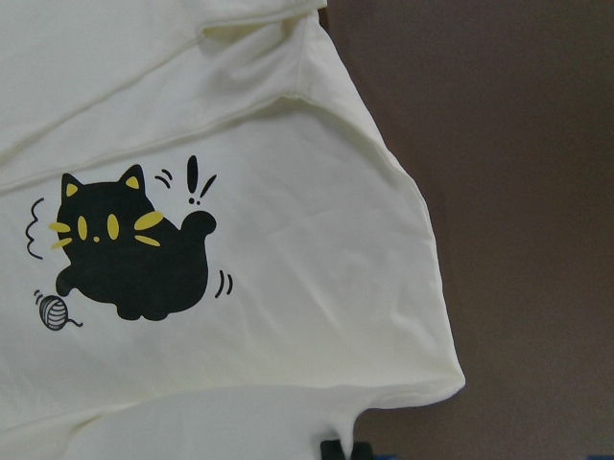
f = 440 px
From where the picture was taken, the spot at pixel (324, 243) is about 0.307 m away.
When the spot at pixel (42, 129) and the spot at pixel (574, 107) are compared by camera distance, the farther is the spot at pixel (42, 129).
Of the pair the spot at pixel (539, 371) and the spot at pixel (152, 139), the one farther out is the spot at pixel (152, 139).
